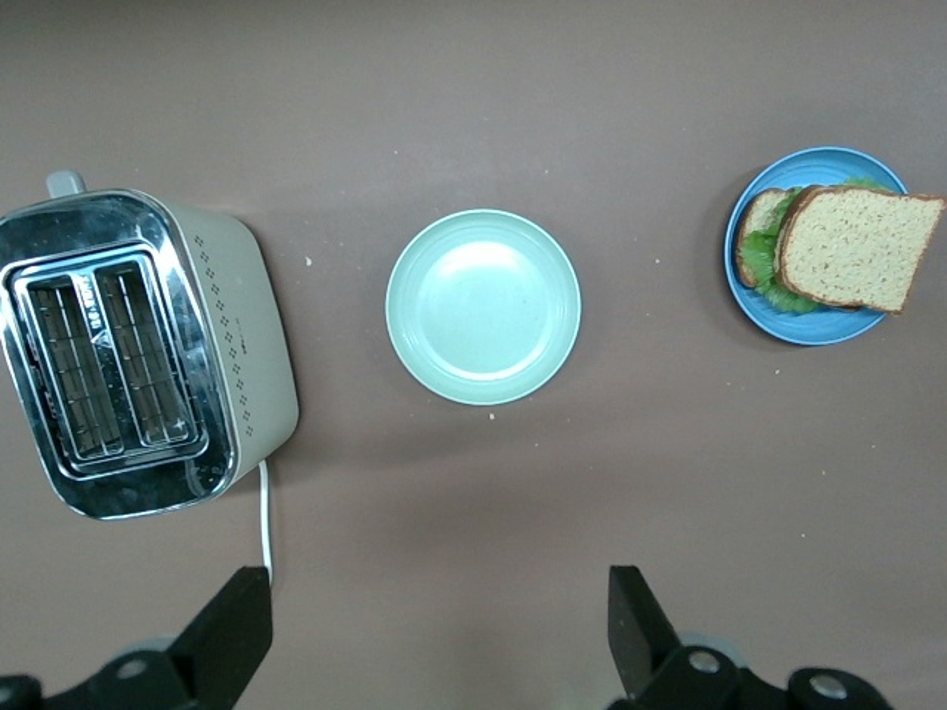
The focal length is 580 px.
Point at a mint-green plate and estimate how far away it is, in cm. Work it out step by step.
Location: (481, 303)
Endpoints: (386, 307), (580, 307)
Span in pixels = 580 − 386 = 194 px
Real span ≈ 19.8 cm
Depth = focal length × real span / span in pixels = 580 × 19.8 / 194 = 59.2 cm
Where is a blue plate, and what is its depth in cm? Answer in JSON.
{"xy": [830, 163], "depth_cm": 58.1}
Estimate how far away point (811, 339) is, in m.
0.594
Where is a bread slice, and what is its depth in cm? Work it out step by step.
Location: (853, 243)
Endpoints: (851, 306), (866, 188)
Span in pixels = √((866 − 851)² + (306 − 188)²) = 119 px
Real span ≈ 11.0 cm
Depth = focal length × real span / span in pixels = 580 × 11.0 / 119 = 53.6 cm
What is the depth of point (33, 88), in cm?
57.5
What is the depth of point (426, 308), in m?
0.599
